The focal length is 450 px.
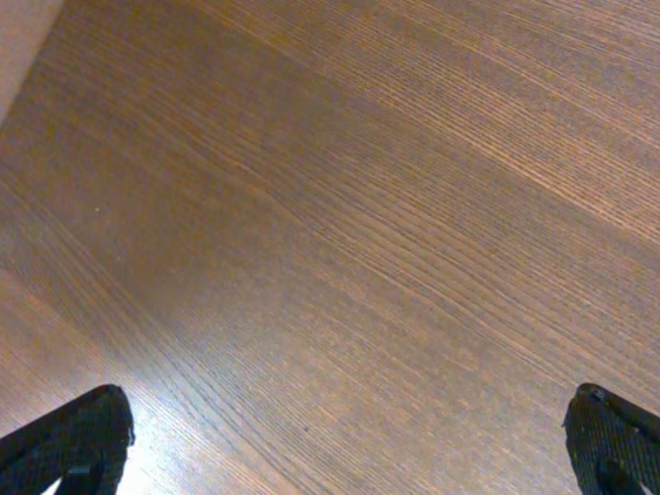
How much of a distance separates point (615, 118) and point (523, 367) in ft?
0.56

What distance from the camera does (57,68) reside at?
0.41 m

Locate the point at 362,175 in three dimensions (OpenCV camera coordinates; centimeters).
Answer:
(2.4, -5.2, 32.2)

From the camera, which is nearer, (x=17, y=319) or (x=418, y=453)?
(x=418, y=453)

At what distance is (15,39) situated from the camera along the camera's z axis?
1.303 ft

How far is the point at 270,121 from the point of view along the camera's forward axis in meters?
0.34

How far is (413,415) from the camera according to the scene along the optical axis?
301 millimetres

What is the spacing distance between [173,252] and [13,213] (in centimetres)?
16.9

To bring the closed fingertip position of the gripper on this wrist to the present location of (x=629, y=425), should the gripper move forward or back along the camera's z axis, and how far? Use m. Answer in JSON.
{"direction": "back", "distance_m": 0.023}

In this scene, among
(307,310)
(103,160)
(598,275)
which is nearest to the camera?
(598,275)

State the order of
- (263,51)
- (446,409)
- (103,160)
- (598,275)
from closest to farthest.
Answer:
(598,275) < (446,409) < (263,51) < (103,160)

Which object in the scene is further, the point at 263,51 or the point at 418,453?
the point at 263,51

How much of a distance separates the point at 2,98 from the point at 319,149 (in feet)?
0.99

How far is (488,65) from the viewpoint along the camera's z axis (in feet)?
0.99

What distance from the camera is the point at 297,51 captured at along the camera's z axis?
343mm

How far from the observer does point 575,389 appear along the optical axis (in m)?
0.27

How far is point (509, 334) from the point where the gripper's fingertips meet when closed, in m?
0.22

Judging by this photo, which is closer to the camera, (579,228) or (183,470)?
(579,228)

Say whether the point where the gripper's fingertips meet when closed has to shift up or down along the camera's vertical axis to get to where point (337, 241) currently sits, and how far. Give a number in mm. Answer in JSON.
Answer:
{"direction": "up", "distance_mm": 38}

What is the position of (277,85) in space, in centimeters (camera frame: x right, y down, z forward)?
(-4.0, -12.4, 34.6)

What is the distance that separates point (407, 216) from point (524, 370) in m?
0.13

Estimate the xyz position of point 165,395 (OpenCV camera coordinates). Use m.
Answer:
(-0.128, 0.116, 0.355)

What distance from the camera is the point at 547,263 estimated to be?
283 mm

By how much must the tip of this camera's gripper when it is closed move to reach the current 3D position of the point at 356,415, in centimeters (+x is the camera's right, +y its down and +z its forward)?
(1.5, 8.4, 21.7)

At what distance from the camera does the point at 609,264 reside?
0.27 metres

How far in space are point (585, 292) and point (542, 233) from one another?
0.05 m

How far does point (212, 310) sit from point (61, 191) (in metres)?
0.18
